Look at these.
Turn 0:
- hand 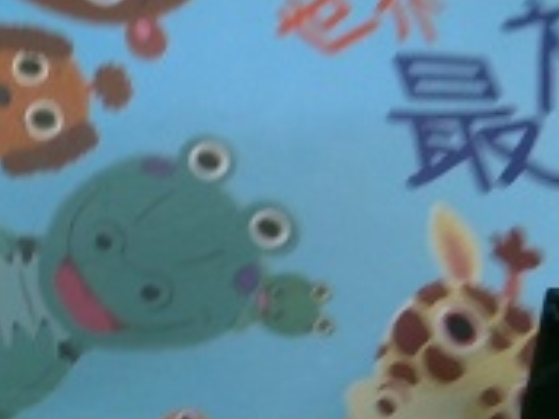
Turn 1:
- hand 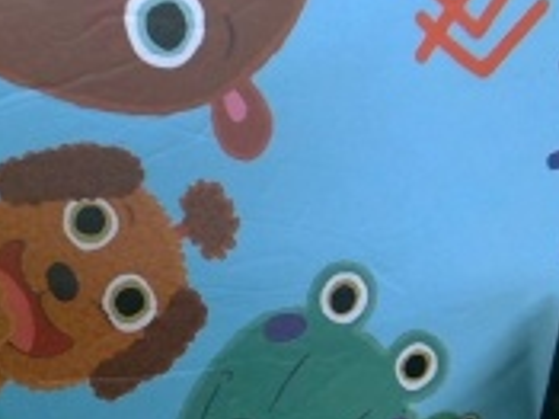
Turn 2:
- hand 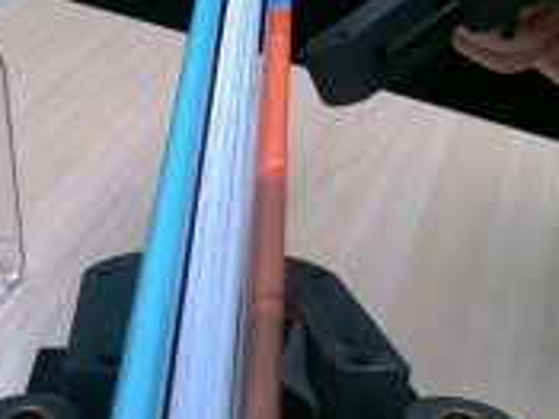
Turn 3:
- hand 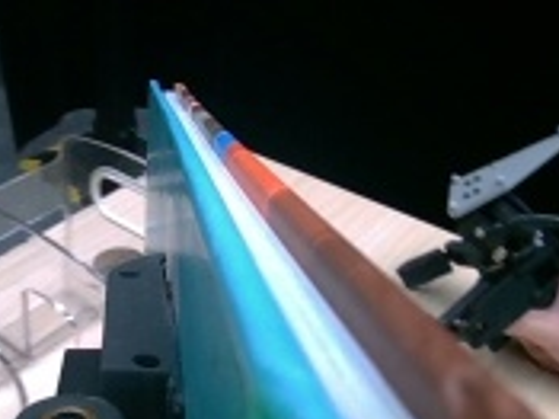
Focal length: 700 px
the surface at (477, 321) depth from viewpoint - 499 millimetres
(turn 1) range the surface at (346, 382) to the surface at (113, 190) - 37 millimetres
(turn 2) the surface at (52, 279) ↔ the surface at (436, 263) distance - 235 millimetres
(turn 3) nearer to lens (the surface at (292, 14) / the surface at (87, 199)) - the surface at (87, 199)
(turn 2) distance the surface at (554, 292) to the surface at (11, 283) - 323 millimetres
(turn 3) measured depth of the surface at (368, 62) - 1348 millimetres
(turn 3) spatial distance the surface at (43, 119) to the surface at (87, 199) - 1267 millimetres
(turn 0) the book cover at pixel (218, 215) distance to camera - 111 millimetres
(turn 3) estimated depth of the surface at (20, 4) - 1493 millimetres
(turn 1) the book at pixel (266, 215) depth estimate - 80 millimetres
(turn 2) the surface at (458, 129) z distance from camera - 575 millimetres
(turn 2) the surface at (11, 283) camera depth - 372 millimetres
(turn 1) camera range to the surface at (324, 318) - 84 millimetres
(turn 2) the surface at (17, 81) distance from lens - 526 millimetres
